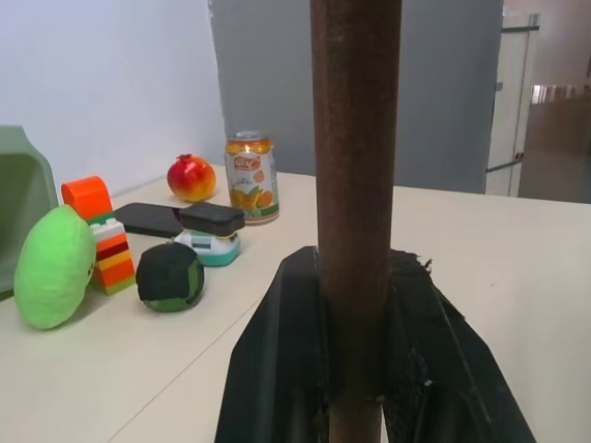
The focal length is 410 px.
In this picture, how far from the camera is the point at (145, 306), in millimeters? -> Looks like 365 millimeters.
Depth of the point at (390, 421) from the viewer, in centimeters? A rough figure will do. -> 7 centimeters.
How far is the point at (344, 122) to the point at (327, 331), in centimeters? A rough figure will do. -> I'd say 4 centimeters.
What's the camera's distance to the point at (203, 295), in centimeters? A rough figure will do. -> Approximately 38 centimeters.
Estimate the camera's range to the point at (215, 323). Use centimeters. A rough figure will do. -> The camera is 34 centimeters from the point at (215, 323).
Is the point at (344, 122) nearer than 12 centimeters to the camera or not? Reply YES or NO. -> YES
